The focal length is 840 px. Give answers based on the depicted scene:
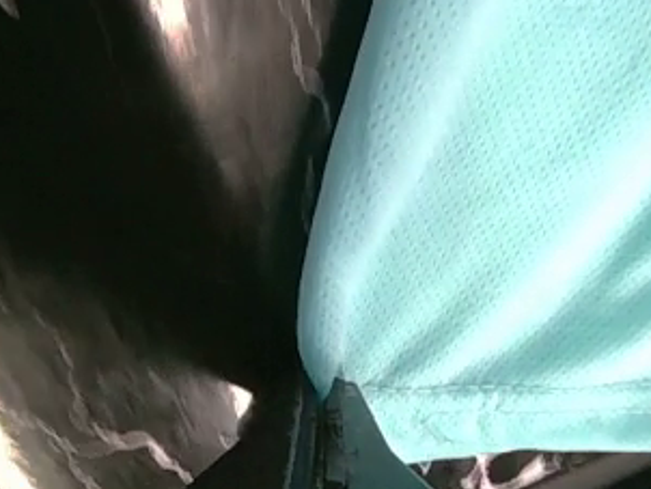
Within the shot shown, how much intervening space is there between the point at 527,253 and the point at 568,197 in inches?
0.46

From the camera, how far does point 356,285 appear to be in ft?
0.446

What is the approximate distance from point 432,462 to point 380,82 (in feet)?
0.321

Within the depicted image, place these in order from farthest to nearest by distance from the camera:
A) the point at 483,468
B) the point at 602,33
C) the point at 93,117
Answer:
1. the point at 483,468
2. the point at 602,33
3. the point at 93,117

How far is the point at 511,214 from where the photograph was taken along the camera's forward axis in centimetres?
13.9

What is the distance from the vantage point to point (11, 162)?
0.342ft

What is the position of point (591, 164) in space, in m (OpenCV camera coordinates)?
(0.044, -0.013, 0.140)

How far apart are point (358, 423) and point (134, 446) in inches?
1.88

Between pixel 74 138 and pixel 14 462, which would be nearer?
pixel 74 138

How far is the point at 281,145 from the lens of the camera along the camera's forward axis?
0.390 ft

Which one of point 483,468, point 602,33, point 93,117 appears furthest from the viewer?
point 483,468

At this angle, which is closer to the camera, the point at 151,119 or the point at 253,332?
the point at 151,119

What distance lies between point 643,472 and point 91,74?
20.1 cm

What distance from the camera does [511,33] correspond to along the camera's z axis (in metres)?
0.121

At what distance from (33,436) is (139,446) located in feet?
0.061

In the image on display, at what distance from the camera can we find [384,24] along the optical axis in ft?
0.366

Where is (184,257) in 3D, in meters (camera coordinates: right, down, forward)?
(-0.021, 0.002, 0.123)

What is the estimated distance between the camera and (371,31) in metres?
0.113

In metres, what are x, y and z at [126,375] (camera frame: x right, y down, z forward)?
(-0.031, 0.021, 0.132)

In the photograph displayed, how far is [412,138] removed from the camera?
122 millimetres

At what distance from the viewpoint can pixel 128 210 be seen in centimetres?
11.5

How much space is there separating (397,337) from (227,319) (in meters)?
0.031
